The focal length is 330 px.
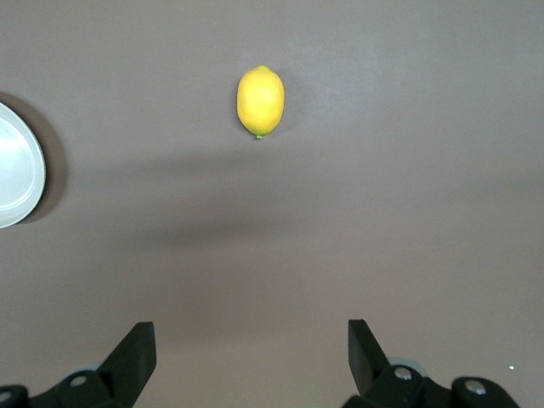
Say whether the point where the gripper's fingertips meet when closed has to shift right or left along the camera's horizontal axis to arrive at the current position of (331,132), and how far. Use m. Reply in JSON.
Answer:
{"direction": "right", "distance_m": 0.095}

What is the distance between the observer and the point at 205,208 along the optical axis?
51.0 centimetres

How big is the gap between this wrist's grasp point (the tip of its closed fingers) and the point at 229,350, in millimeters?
458

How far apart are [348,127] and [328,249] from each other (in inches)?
7.54

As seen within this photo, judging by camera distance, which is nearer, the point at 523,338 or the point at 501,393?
the point at 501,393

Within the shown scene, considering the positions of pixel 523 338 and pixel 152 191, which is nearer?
pixel 152 191

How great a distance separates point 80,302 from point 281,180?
1.295 ft

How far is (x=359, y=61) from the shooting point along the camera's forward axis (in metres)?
0.46

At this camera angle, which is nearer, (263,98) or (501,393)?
(501,393)

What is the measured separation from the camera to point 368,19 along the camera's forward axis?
17.57 inches

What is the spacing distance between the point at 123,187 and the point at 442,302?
1.813ft

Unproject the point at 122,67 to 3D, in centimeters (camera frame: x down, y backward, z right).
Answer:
(-19.4, -45.8, -21.2)

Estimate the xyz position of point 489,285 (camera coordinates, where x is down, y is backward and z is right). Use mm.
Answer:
(134, -548, 362)

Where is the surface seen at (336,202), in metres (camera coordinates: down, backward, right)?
(-0.004, -0.510, 0.096)

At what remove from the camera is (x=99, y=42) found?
45.0 centimetres

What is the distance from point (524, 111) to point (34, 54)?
70.4 centimetres

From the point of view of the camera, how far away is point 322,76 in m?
0.46

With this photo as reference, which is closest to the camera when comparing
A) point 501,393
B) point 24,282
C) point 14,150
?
point 501,393

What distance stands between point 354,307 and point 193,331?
27.7cm

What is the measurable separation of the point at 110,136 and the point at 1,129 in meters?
0.15

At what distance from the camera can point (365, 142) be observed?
0.49 meters

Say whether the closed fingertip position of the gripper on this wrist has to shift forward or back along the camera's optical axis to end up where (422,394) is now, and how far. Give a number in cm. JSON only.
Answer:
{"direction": "back", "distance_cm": 6.7}

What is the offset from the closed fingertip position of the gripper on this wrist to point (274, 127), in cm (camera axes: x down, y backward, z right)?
(-16.4, -28.0, 1.1)

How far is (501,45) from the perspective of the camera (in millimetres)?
456

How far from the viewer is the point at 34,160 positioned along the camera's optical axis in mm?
476

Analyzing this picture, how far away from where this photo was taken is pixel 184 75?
0.46 metres

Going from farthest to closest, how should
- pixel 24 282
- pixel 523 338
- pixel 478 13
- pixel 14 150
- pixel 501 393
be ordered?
pixel 523 338 → pixel 24 282 → pixel 14 150 → pixel 478 13 → pixel 501 393
